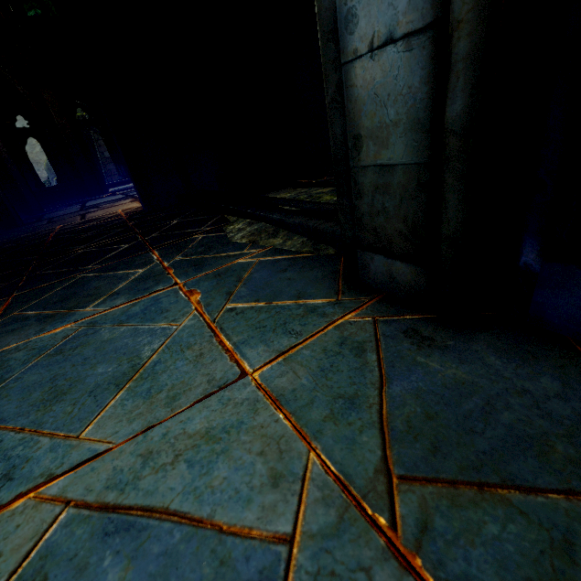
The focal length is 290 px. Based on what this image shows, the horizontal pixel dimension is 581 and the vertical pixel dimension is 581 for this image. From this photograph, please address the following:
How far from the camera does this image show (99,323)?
5.35 ft

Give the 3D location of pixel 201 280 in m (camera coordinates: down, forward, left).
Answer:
(-0.06, 1.90, 0.57)

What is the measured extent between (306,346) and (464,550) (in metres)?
0.70

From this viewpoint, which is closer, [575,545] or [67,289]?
[575,545]

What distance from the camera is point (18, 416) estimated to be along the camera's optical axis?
1.07m

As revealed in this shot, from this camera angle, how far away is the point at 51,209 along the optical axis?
425 inches

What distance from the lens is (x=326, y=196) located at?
286 cm

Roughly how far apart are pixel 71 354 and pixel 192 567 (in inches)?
47.3

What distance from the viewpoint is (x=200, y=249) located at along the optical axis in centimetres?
253

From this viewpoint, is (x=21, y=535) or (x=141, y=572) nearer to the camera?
(x=141, y=572)

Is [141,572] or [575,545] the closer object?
[575,545]

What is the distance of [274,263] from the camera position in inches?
75.9

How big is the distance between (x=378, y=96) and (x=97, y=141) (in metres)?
27.2

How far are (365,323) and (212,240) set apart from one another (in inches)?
76.2

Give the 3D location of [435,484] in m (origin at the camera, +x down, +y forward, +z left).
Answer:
(0.42, 0.63, -0.31)

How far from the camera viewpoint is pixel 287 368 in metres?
1.04

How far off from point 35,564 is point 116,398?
1.60 ft

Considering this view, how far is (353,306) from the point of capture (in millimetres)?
1292

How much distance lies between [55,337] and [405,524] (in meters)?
1.81

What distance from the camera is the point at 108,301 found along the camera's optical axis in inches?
74.1

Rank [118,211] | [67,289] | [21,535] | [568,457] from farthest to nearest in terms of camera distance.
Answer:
[118,211] → [67,289] → [21,535] → [568,457]

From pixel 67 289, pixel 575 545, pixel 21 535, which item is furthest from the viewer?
pixel 67 289

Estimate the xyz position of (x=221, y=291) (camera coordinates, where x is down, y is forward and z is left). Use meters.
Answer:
(0.01, 1.69, 0.40)
